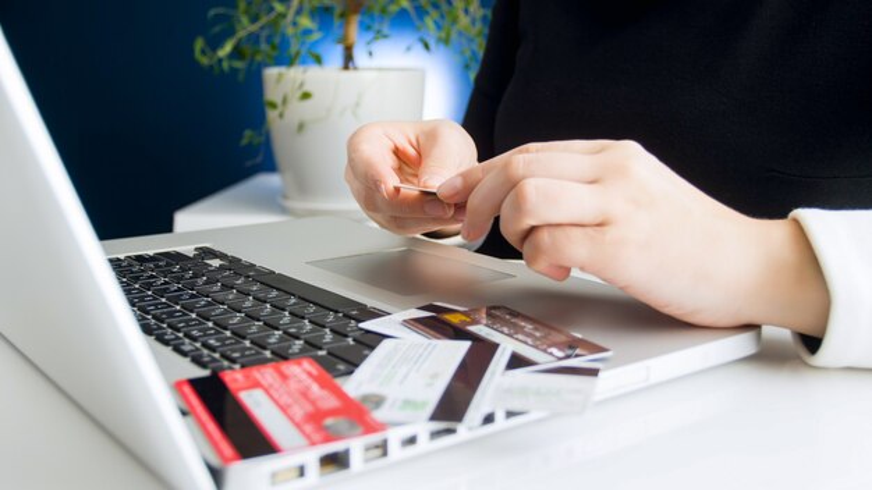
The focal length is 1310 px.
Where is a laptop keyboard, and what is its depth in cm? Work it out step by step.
Pixel: (243, 311)
Edge pixels: (120, 280), (379, 341)
Span in pixels = √((379 − 120)² + (341 − 280)²) = 266 px
Real span ≈ 14.0 cm
Distance = focal length × real span ÷ span in pixels = 1310 × 14.0 ÷ 266 = 68.9 cm
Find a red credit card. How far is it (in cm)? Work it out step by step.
Pixel: (273, 408)
Edge pixels: (181, 397), (385, 428)
Span in pixels = √((385 − 181)² + (428 − 397)²) = 206 px
Real span ≈ 8.5 cm
Distance = focal length × real span ÷ span in pixels = 1310 × 8.5 ÷ 206 = 54.1 cm
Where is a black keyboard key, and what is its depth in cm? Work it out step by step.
Pixel: (309, 293)
Edge pixels: (258, 276), (365, 306)
Span in pixels = √((365 − 258)² + (306 − 276)²) = 111 px
Real span ≈ 6.2 cm
Distance = focal length × real span ÷ span in pixels = 1310 × 6.2 ÷ 111 = 73.2 cm
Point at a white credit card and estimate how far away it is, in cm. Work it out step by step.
Pixel: (428, 380)
Edge pixels: (343, 387), (503, 370)
Span in pixels = √((503 − 343)² + (387 − 370)²) = 161 px
Real span ≈ 7.1 cm
Distance = focal length × real span ÷ span in pixels = 1310 × 7.1 ÷ 161 = 57.8 cm
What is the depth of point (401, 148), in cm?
93.5
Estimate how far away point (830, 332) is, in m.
0.656
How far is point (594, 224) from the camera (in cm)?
66.0
